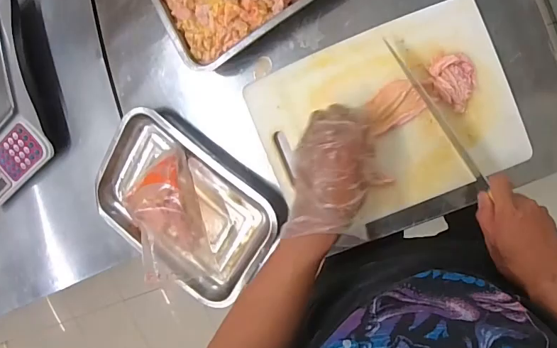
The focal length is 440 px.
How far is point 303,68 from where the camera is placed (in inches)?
23.63

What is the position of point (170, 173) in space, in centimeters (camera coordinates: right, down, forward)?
(-16.1, -0.2, 62.9)

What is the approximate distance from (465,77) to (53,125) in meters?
0.696

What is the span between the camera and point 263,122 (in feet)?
2.082

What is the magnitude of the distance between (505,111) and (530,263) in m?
0.219

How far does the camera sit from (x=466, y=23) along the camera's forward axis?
52.6 centimetres

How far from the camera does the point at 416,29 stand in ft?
1.786

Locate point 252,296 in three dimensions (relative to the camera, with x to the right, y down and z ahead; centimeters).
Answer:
(-3.0, 12.4, 44.0)

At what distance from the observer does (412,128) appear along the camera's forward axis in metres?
0.562

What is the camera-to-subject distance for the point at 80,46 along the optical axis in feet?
2.359

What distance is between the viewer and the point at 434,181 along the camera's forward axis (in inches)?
21.89

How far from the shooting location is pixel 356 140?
49.9 centimetres

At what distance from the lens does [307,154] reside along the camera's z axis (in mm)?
515

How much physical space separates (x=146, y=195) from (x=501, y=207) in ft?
1.632

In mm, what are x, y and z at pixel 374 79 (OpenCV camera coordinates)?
(126, -128, 568)
